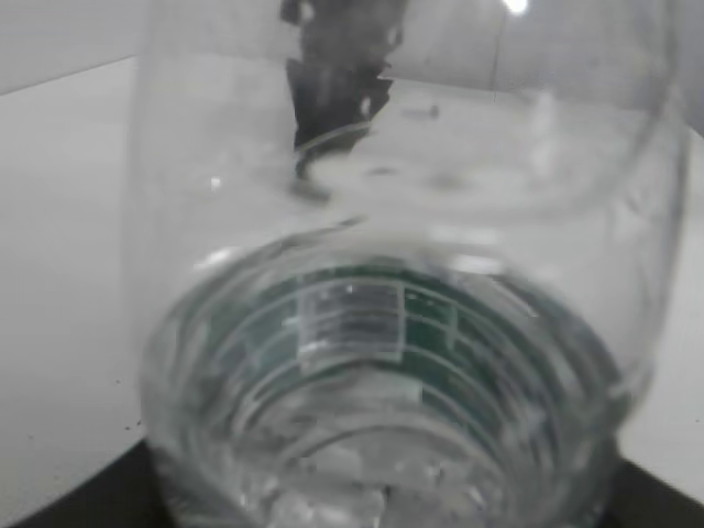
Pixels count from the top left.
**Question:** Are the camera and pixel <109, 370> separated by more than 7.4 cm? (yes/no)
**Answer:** yes

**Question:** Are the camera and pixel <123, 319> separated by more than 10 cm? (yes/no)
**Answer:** yes

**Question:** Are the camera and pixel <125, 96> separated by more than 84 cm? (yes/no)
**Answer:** no

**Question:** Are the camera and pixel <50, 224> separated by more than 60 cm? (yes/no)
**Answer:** no

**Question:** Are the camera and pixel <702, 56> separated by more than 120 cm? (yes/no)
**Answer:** no

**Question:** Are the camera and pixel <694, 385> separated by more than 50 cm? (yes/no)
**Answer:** no

